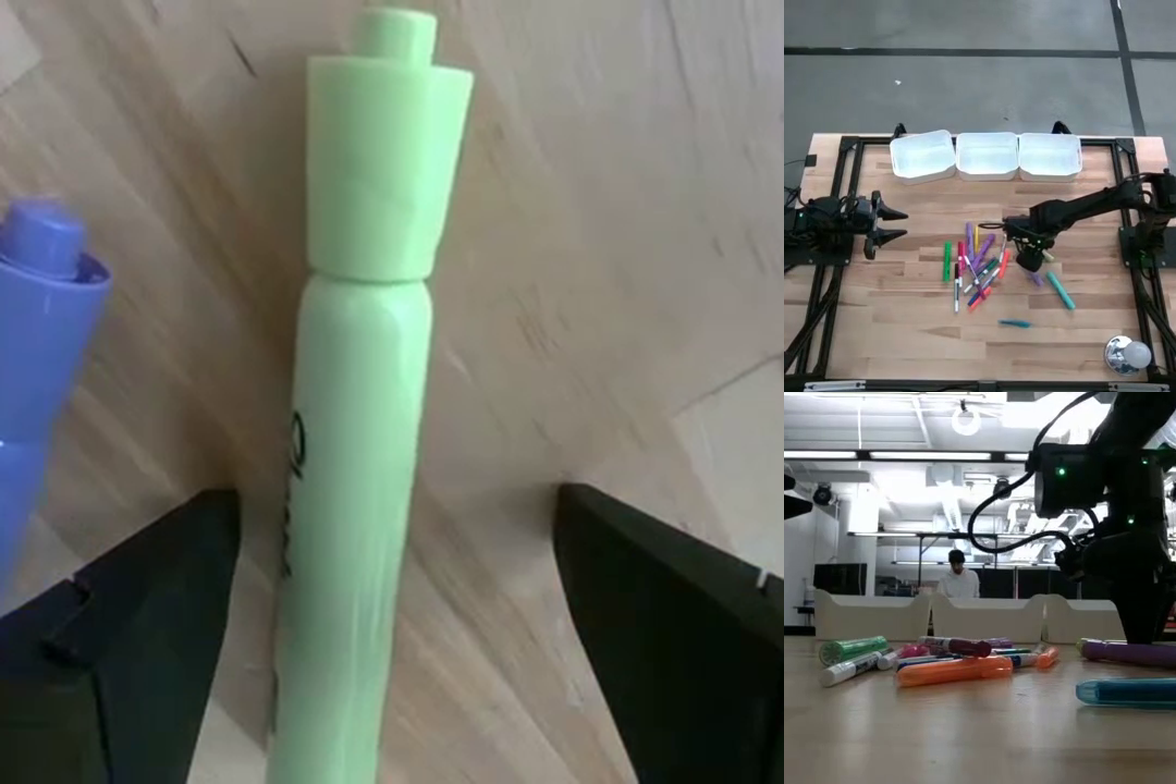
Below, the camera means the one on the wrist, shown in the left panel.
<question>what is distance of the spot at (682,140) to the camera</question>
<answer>9 cm</answer>
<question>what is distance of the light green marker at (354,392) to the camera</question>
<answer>7 cm</answer>
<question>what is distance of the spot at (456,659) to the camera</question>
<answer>11 cm</answer>
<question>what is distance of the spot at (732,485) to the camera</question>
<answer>10 cm</answer>
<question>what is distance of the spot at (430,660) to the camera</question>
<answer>11 cm</answer>
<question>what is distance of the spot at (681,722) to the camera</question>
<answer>8 cm</answer>
